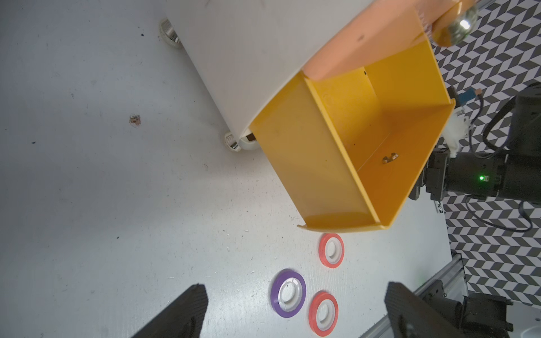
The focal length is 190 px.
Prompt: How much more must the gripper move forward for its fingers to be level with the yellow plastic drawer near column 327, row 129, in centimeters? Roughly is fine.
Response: 4 centimeters

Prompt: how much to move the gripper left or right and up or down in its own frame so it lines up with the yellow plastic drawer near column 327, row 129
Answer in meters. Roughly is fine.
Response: Right: 0.02 meters; up: 0.07 meters

